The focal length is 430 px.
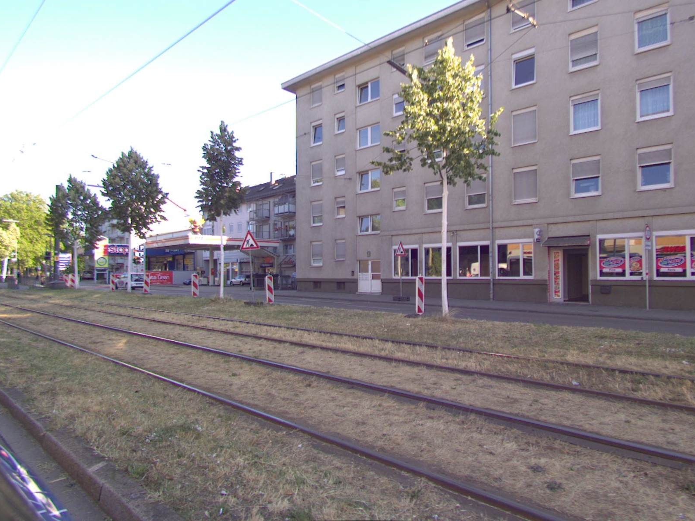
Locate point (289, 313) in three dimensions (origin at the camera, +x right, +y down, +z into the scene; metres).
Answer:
(-1.92, 1.71, 14.58)

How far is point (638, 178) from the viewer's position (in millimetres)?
16817

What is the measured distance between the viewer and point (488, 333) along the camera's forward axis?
9.13 metres

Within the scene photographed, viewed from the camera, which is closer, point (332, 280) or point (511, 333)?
point (511, 333)

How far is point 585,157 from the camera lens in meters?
18.2

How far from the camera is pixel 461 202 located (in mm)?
22090

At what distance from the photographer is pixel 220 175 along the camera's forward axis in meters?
18.6

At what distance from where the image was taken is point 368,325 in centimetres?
1092

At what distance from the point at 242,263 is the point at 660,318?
56.4m

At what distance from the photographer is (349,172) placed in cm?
2753

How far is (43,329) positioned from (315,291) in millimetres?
18858

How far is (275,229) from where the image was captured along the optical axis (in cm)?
5886

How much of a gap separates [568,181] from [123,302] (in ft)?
70.2

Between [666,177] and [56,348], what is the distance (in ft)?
79.8

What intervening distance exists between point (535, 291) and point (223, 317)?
45.0 feet

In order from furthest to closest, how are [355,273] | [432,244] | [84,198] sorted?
1. [84,198]
2. [355,273]
3. [432,244]

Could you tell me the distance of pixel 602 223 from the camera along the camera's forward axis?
1768cm

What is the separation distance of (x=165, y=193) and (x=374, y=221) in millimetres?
12798

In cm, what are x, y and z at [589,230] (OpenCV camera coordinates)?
(1030, -125, 1800)

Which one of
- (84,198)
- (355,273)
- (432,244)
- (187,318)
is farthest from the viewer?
(84,198)

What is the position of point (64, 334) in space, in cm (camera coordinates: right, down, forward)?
(-677, 172, 1070)

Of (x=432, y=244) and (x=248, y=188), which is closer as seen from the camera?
(x=248, y=188)

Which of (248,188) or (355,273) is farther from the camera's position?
(355,273)
